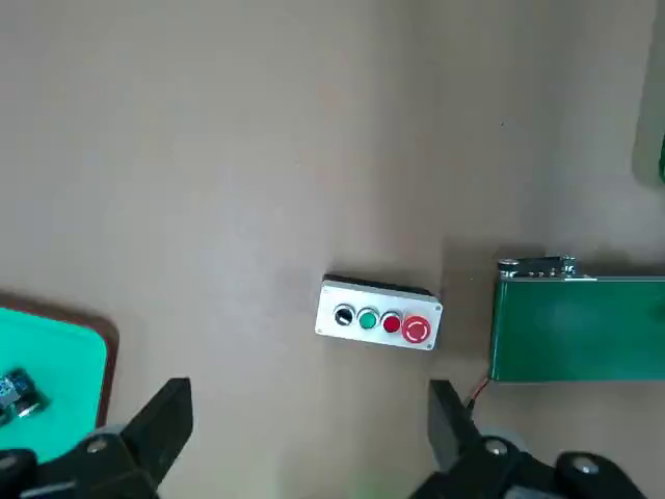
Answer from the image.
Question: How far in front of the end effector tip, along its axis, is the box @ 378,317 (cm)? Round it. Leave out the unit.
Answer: 39

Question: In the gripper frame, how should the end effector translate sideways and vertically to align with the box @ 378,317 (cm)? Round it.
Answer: right 6; down 8

